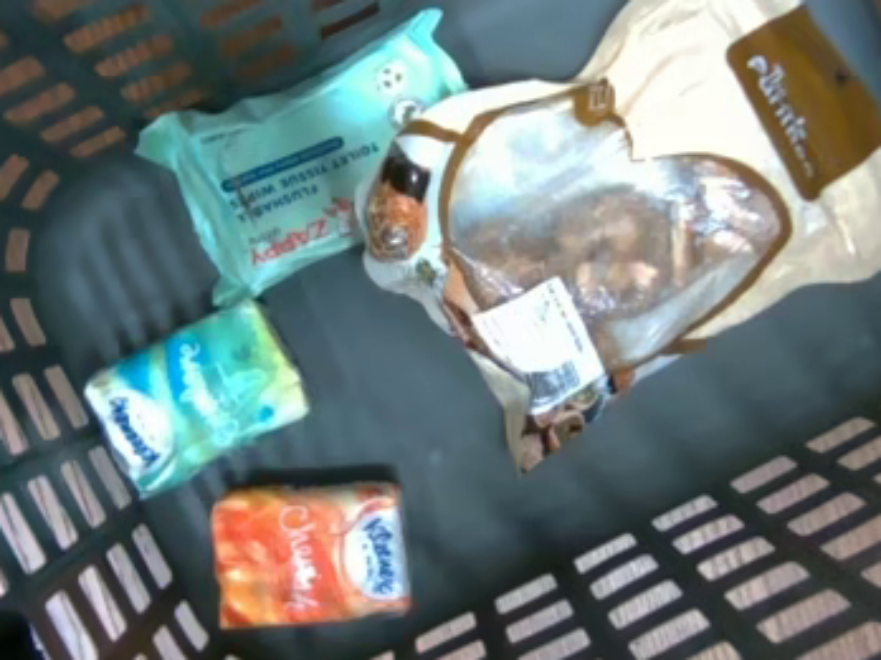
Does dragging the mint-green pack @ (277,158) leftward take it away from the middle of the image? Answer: yes
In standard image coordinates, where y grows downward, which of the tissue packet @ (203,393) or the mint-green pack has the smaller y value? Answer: the mint-green pack
